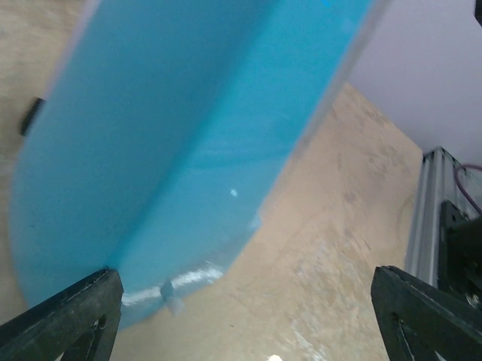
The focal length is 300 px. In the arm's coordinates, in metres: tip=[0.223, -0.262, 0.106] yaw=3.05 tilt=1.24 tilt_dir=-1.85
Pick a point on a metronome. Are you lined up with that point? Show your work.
Metronome: at (174, 128)
Going straight down, the gripper lands at: (162, 350)
Error right in the image ≈ -0.037 m (measured parallel to the ground, though from here the point appears right of the landing spot)
Error up in the image ≈ 0.031 m
Image right, in the arm's axes = (cos(yaw), sin(yaw)) = (cos(3.05), sin(3.05)) = (-0.996, 0.091)
Image up, in the arm's axes = (-sin(yaw), cos(yaw)) = (-0.091, -0.996)
Move = error right * image right + error up * image up = -0.037 * (-0.996, 0.091) + 0.031 * (-0.091, -0.996) = (0.034, -0.034) m
Target = tip + move = (0.223, -0.262) + (0.034, -0.034) = (0.257, -0.296) m
Distance to move = sqrt(0.034^2 + (-0.034)^2) = 0.048 m
Lined up (within 0.02 m)? 0.048 >= 0.02, so no
